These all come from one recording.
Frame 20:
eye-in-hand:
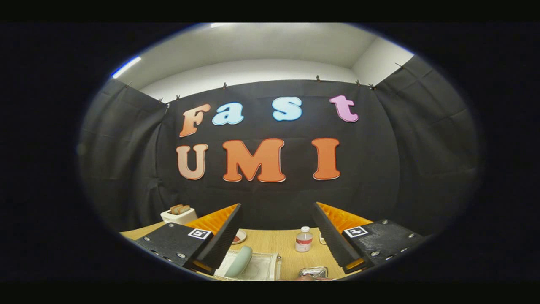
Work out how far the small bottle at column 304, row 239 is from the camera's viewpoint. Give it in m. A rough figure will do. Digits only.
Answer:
0.44
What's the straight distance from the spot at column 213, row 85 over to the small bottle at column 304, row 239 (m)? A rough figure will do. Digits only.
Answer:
1.51
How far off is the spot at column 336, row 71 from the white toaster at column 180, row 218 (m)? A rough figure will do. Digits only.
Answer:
1.99
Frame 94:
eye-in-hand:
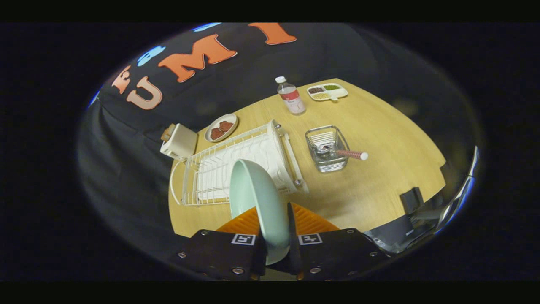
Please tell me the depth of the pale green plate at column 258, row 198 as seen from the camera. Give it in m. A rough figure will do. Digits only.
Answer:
0.11
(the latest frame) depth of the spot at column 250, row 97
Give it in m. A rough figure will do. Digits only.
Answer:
0.68
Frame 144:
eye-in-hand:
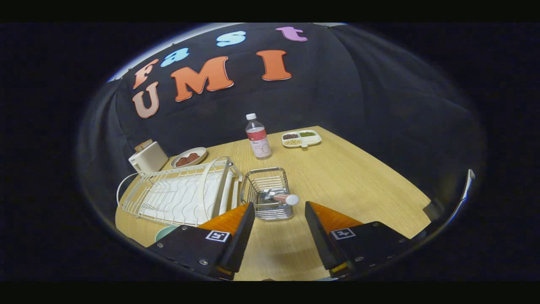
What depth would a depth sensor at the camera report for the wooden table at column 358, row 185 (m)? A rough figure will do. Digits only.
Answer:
0.27
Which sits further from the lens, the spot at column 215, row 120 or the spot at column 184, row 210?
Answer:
spot at column 215, row 120
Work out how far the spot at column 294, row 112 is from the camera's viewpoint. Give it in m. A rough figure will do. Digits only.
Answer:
0.70
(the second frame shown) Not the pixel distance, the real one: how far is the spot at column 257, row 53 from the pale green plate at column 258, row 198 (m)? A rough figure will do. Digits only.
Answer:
0.68
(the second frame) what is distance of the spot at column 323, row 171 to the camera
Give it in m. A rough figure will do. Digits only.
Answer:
0.32
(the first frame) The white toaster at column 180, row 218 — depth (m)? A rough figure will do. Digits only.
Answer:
0.53
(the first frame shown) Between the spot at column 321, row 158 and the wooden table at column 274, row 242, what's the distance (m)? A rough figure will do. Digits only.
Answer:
0.57
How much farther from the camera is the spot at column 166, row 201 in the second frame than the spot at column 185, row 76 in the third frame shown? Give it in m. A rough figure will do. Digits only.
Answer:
0.34
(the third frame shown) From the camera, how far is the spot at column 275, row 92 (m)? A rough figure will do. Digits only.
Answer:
0.63
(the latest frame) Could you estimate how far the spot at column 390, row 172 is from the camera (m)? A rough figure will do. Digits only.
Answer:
0.28
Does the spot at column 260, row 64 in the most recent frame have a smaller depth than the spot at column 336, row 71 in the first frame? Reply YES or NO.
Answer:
YES
